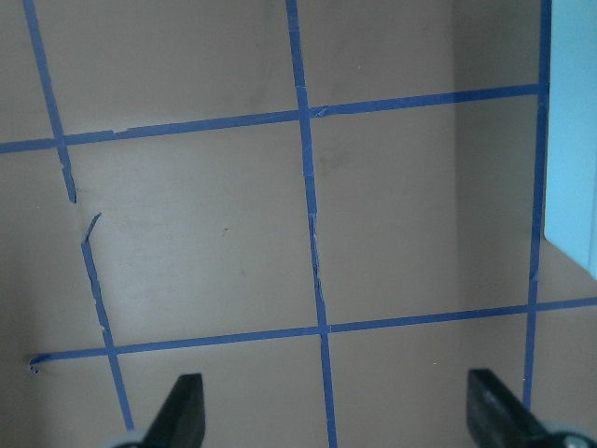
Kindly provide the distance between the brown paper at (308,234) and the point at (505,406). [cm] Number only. 35.4
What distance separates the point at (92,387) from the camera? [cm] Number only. 51.8
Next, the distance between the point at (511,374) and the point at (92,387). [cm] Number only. 50.3
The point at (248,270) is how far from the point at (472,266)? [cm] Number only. 24.8
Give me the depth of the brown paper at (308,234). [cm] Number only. 46.8
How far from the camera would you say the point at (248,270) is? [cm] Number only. 47.9
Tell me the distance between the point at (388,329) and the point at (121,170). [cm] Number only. 34.1
